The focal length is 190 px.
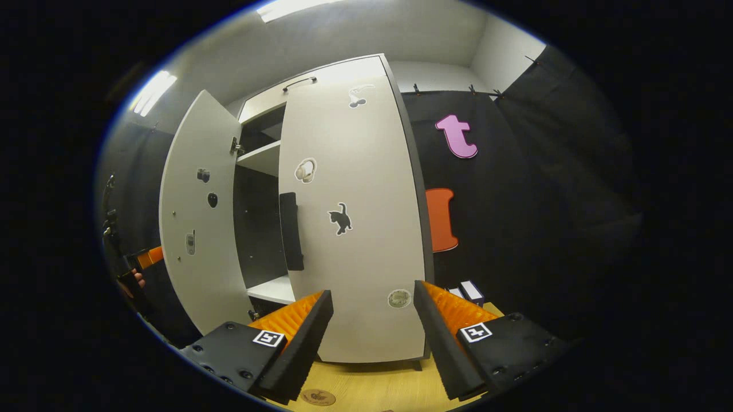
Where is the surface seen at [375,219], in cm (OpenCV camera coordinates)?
(1.3, 1.7, 30.5)

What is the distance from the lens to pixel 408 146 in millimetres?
313

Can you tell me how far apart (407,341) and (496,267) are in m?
0.679

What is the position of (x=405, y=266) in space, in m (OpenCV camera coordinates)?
(0.065, 0.108, 0.290)

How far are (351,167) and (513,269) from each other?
36.58 inches

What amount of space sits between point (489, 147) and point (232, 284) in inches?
48.28

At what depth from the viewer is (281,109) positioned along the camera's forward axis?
43.1 cm

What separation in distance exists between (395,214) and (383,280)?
13.2 cm

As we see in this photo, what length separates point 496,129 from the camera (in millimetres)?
723

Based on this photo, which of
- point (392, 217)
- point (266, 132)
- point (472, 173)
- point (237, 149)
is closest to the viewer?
point (392, 217)

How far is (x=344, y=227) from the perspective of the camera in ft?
1.015

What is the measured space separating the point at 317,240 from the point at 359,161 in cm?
18.0

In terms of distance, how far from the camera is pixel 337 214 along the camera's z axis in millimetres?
314

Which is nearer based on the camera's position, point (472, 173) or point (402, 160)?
point (402, 160)

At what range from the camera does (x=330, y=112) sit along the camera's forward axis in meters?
0.348

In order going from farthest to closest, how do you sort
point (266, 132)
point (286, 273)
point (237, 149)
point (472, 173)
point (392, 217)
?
point (472, 173) → point (286, 273) → point (266, 132) → point (237, 149) → point (392, 217)

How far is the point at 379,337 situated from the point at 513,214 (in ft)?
2.729

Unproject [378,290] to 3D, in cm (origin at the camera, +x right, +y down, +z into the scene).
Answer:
(1.9, 15.8, 29.1)

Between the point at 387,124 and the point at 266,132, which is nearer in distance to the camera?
the point at 387,124

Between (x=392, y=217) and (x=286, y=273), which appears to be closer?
(x=392, y=217)

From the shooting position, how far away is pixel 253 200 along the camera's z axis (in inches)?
20.64

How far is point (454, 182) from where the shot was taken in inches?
29.89

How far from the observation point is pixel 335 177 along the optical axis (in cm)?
32.4
